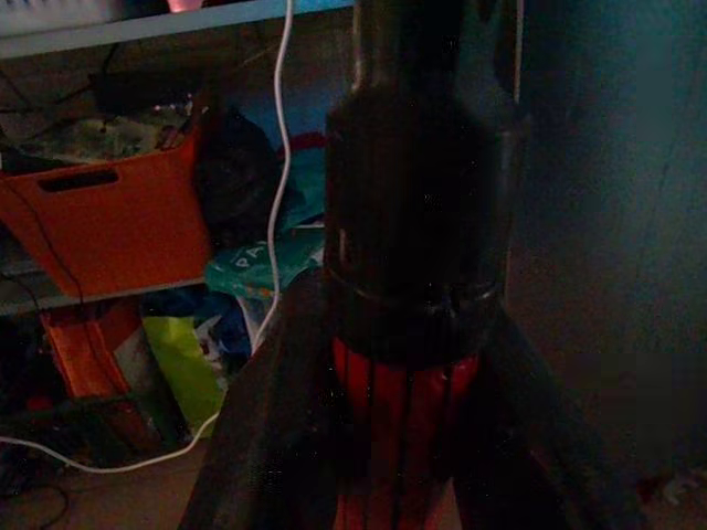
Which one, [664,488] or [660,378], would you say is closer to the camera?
[660,378]

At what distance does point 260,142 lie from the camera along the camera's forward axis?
67.6 centimetres

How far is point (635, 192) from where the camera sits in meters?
0.424

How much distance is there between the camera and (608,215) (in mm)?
433

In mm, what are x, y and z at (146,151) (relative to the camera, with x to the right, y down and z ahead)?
(-306, -164, 657)

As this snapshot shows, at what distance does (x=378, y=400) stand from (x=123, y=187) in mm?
603

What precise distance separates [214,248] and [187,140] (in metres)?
0.159

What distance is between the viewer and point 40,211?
1.894ft

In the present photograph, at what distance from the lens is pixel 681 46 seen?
0.360 meters

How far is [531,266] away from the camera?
452mm

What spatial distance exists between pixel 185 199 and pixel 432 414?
593 millimetres

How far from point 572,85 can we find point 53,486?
3.608ft

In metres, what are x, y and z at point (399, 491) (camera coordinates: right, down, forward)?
(0.007, 0.036, 0.071)

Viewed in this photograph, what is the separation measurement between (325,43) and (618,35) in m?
0.620

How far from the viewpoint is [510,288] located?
1.519 ft

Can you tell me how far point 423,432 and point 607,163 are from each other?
0.420 metres

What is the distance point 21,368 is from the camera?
0.862 m

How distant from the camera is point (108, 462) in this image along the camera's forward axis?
2.771 feet

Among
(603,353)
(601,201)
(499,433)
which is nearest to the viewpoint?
(499,433)

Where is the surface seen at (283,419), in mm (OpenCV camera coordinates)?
(-9, 19, 55)

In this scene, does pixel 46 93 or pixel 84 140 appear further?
pixel 46 93

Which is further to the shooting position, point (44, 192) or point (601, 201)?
point (44, 192)

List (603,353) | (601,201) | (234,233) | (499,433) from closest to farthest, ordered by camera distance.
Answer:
(499,433) < (601,201) < (603,353) < (234,233)
